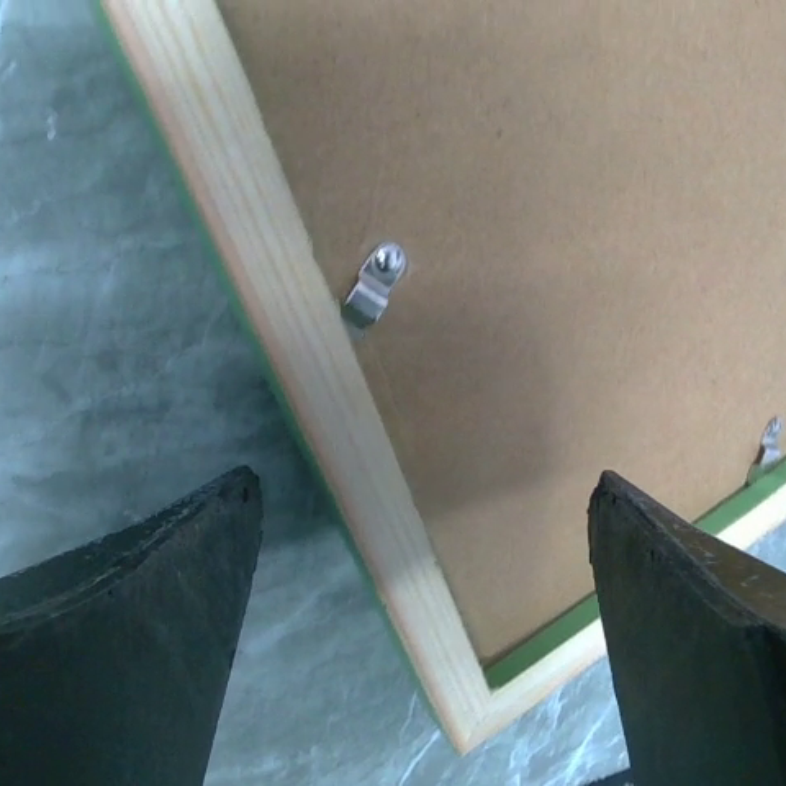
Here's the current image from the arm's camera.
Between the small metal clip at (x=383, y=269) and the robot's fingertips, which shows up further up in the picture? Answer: The small metal clip at (x=383, y=269).
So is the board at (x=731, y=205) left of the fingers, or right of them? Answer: Right.
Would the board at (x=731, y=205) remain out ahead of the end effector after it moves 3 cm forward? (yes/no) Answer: Yes.
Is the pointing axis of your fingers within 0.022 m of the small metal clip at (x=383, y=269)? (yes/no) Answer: No.
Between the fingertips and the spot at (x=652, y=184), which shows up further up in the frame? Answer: The spot at (x=652, y=184).
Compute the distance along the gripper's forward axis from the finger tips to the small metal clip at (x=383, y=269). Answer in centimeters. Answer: 2.5 cm.
